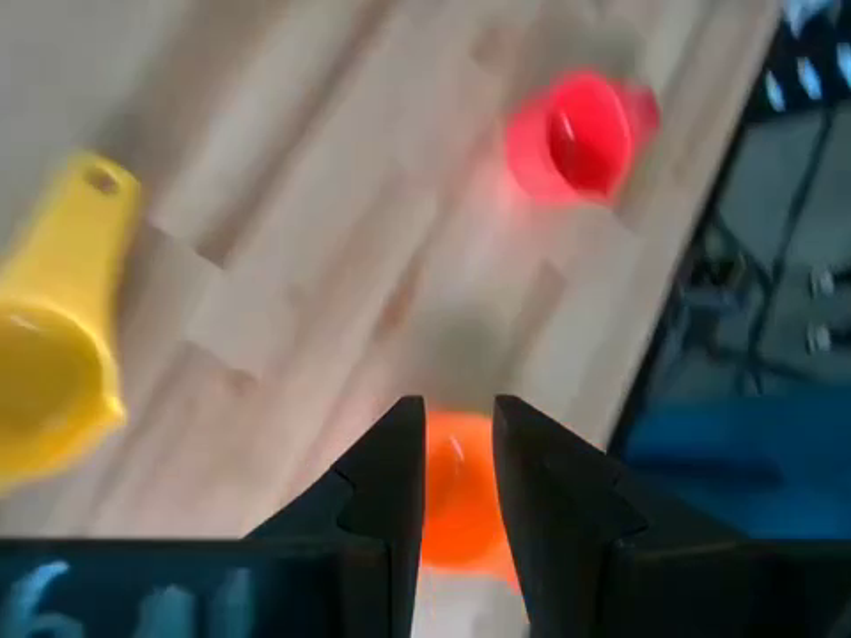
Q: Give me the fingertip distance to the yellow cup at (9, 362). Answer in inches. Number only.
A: 9.2
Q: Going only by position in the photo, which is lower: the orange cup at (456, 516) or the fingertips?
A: the orange cup at (456, 516)
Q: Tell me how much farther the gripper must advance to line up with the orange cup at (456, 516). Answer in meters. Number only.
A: 0.194
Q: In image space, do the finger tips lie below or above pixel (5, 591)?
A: above
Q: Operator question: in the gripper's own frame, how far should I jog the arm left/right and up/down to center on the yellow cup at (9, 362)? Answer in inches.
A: left: 7.3 and down: 1.8
